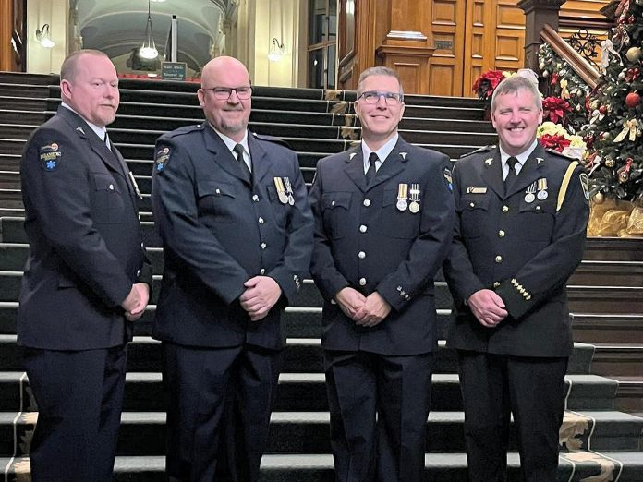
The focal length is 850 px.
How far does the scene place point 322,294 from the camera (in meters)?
2.82

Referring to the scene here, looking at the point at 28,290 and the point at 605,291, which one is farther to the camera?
the point at 605,291

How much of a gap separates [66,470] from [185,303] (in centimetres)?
60

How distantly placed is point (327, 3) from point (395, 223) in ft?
31.2

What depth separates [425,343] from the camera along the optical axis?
276 cm

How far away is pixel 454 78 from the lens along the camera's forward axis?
365 inches

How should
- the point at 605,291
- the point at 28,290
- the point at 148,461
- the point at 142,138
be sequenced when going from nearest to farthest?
1. the point at 28,290
2. the point at 148,461
3. the point at 605,291
4. the point at 142,138

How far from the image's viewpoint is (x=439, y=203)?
9.13 ft

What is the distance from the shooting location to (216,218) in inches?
105

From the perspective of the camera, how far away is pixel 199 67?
70.1 ft

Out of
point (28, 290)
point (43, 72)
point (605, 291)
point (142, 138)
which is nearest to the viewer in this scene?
point (28, 290)

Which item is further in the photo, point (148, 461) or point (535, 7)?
point (535, 7)

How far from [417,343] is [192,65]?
1941cm

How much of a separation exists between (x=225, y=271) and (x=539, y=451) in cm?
115

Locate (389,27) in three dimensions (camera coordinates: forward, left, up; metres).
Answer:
(8.59, -0.68, 2.15)

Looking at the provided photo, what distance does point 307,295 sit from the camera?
4184 mm

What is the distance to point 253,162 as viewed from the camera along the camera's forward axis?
276 cm

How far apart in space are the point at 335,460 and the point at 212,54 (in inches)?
698

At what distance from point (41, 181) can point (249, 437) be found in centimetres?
101

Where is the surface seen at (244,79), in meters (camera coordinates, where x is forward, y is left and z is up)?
(2.70, 0.24, 0.51)

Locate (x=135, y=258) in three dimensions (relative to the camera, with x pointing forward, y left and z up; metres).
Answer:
(2.63, 0.58, -0.05)

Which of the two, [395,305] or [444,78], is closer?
[395,305]

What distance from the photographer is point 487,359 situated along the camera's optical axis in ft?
9.11
